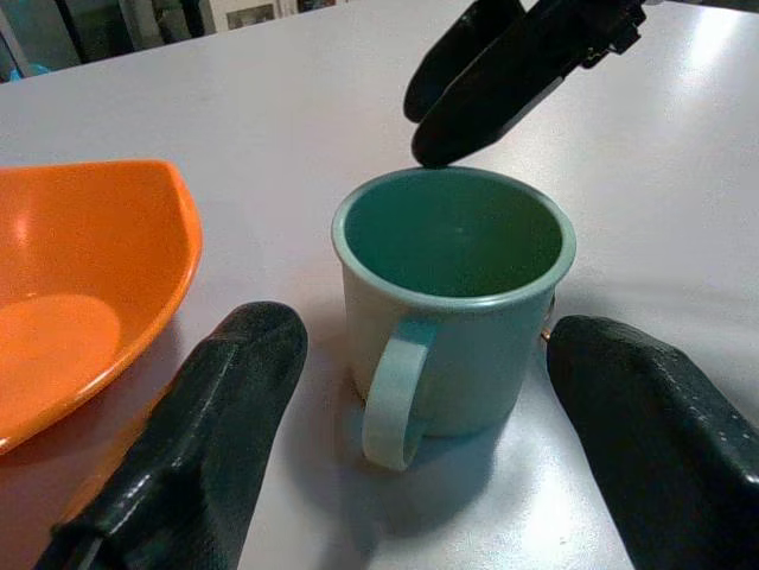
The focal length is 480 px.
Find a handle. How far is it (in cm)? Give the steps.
Pixel: (390, 404)
Endpoints: (382, 465), (409, 322)
Size in pixels = sqrt((409 - 382)^2 + (465 - 322)^2) = 146 px
Actual size: about 4.5 cm
Distance from the camera = focal length * actual size / size in pixels = 480 * 4.5 / 146 = 14.8 cm
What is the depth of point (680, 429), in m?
0.06
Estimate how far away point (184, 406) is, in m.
0.06
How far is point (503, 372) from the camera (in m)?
0.17
